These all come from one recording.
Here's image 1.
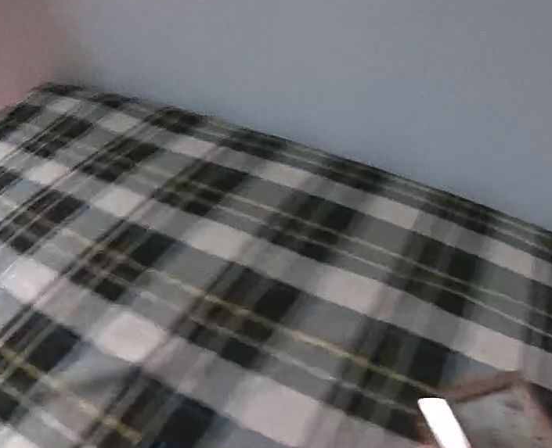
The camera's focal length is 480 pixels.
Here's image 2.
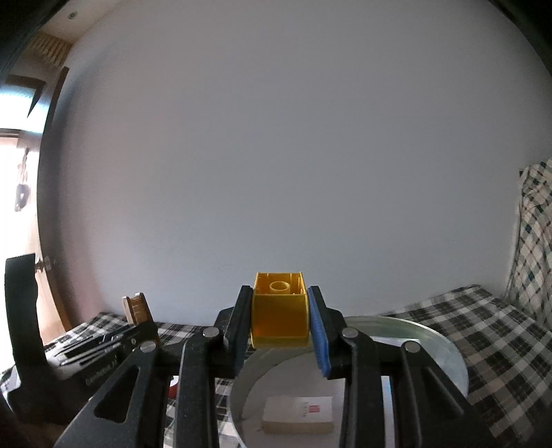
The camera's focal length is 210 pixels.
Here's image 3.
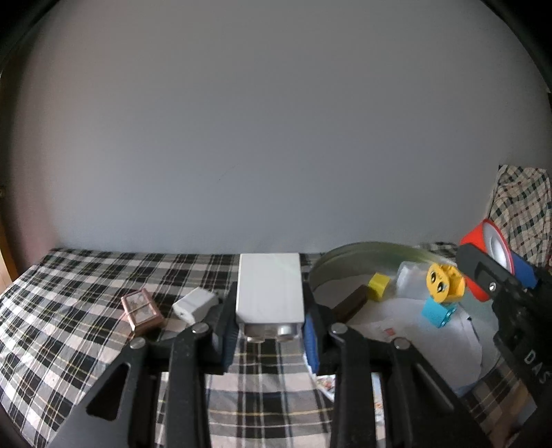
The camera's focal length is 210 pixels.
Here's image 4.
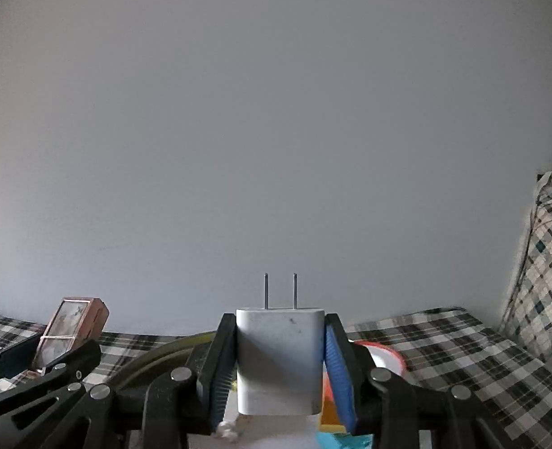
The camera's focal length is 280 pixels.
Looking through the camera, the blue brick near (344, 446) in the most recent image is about 6.0 in away.
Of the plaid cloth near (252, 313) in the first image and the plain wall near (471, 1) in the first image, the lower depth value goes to the plaid cloth.
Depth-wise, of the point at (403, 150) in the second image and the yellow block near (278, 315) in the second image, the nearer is the yellow block near (278, 315) in the second image.
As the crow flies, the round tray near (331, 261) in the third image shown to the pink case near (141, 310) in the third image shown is 9.9 in.
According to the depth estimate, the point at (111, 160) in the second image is 17.0 in from the camera.
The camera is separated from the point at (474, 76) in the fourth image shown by 14.5 in.
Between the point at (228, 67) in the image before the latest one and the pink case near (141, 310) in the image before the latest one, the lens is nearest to the pink case near (141, 310) in the image before the latest one.
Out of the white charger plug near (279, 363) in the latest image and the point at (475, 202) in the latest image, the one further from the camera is the point at (475, 202) in the latest image.
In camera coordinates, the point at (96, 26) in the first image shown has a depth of 13.9 in.
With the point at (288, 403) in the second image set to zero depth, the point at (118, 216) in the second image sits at 10.6 in.
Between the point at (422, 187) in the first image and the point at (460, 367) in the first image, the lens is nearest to the point at (460, 367) in the first image.
